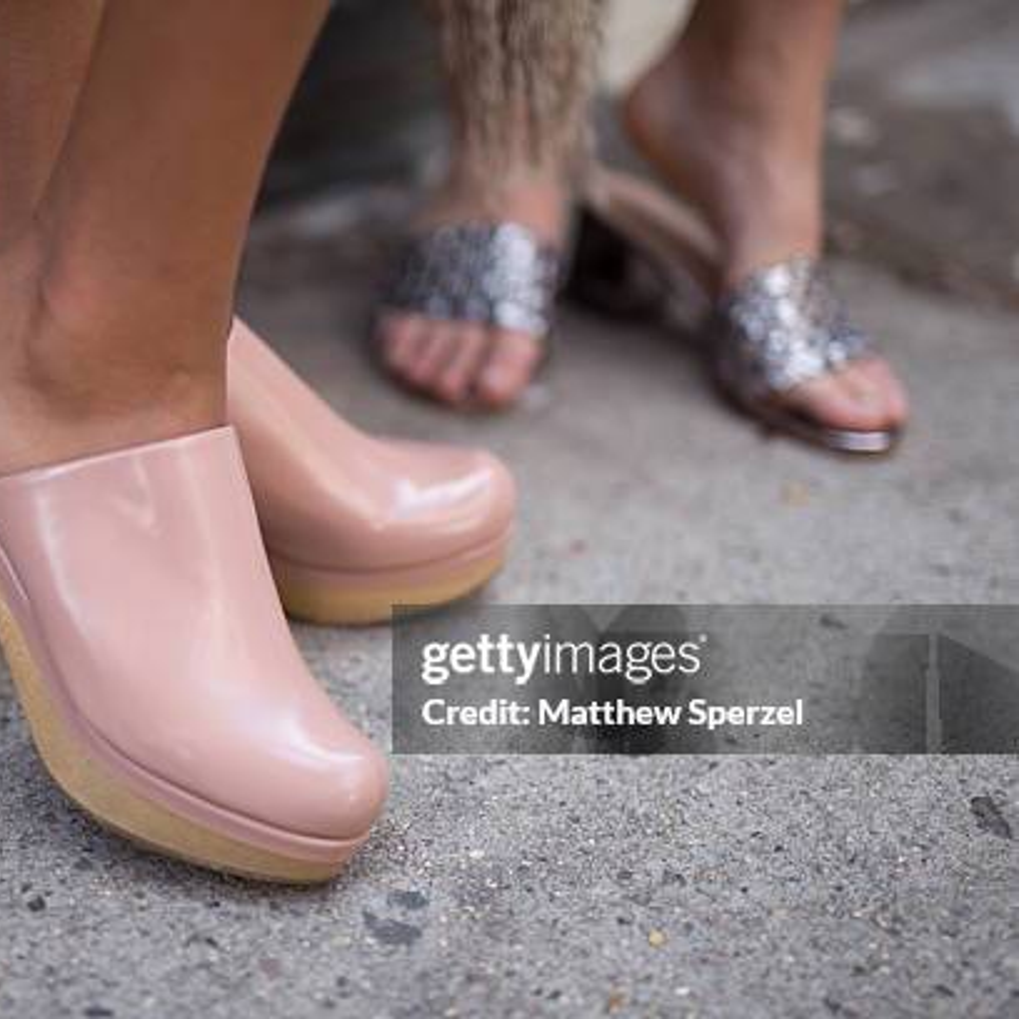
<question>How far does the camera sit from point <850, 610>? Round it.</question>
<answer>Estimated at 0.93 meters.</answer>
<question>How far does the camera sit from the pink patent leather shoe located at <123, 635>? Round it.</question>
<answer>Estimated at 0.79 meters.</answer>
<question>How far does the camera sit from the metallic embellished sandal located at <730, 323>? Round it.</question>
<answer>Estimated at 1.07 meters.</answer>
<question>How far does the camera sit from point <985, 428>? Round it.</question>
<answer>Estimated at 1.06 meters.</answer>
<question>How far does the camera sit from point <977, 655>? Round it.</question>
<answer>Estimated at 0.91 meters.</answer>
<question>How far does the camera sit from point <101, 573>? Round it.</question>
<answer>Estimated at 0.79 meters.</answer>
